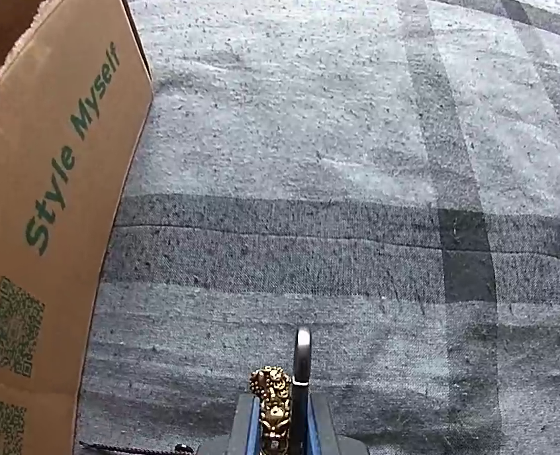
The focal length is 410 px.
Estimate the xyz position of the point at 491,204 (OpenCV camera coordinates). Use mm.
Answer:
(121, -17, 213)

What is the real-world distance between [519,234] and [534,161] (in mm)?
64

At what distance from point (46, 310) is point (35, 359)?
22 millimetres

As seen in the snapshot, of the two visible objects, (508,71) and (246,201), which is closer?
(246,201)

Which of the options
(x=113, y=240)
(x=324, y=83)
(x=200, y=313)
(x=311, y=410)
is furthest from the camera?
(x=324, y=83)

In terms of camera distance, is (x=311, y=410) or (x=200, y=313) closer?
(x=311, y=410)

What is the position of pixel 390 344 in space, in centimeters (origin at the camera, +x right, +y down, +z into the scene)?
(5.1, 5.3, 17.9)

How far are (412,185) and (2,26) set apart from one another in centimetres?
28.9

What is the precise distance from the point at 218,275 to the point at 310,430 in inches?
4.68

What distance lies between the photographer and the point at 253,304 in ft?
0.633

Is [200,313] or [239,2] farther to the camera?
[239,2]

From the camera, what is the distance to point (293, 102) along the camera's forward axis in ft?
0.850

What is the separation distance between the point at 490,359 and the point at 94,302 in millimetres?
202

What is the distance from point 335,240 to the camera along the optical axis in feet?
0.680

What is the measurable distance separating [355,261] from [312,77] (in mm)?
141

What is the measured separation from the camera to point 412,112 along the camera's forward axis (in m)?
0.253

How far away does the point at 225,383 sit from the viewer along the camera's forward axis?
0.574 feet

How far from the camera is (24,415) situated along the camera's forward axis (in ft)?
0.413

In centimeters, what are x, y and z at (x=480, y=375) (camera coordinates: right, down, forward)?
(9.6, 6.6, 16.7)

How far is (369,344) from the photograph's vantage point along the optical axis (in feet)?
0.589

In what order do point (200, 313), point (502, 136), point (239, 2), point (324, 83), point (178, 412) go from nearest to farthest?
point (178, 412) → point (200, 313) → point (502, 136) → point (324, 83) → point (239, 2)

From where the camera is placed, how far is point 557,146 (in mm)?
237

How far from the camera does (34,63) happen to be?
14.0cm
